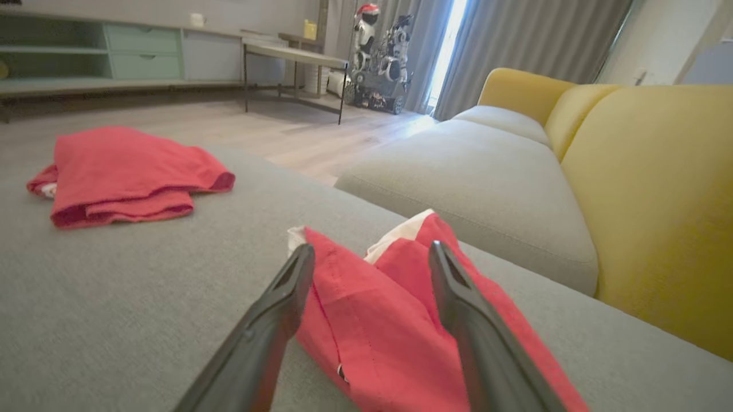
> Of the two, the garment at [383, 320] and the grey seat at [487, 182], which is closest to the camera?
the garment
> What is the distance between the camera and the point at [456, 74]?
324.8 centimetres
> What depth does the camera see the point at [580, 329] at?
27.0 centimetres
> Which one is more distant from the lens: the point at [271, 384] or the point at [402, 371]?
the point at [402, 371]
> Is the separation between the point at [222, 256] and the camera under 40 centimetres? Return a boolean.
true
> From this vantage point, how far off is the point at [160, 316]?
20.1 centimetres
